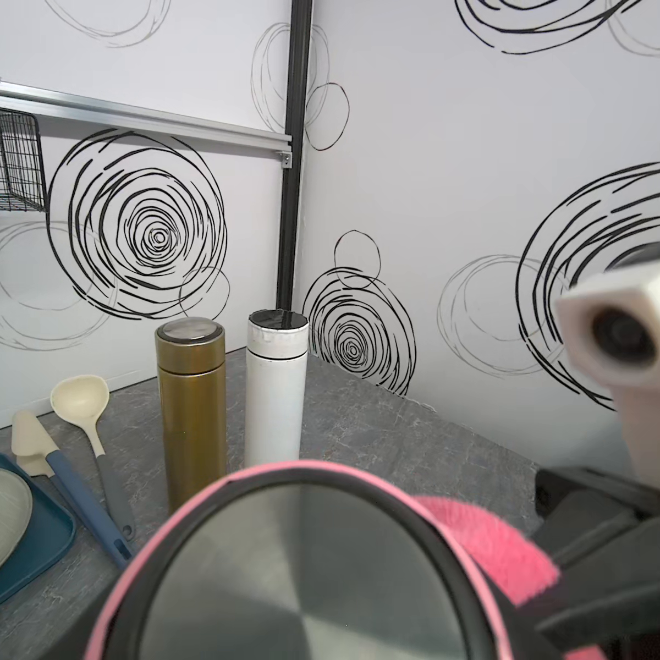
If the robot picked up the black bar near (296, 44), it would carry it to the teal tray near (46, 542) by moving it to the left in the frame.
Taking the lid near (190, 340) as reference, the teal tray near (46, 542) appears on the left side in the photo.
Measured against the fluffy pink cloth near (523, 571), the lid near (190, 340) falls to the left in the image.
the teal tray near (46, 542) is the destination; in depth from the camera, the fluffy pink cloth near (523, 571) goes farther
The teal tray near (46, 542) is the target; the vertical direction the black bar near (296, 44) needs to travel in the image is down.
Sliding the lid near (190, 340) over to the black bar near (296, 44) would move it in the image in this vertical direction: up.
toward the black bar near (296, 44), the camera-relative depth direction for the lid near (190, 340): farther
The way the lid near (190, 340) must go, vertically in the frame, to land at the fluffy pink cloth near (523, 571) is down.
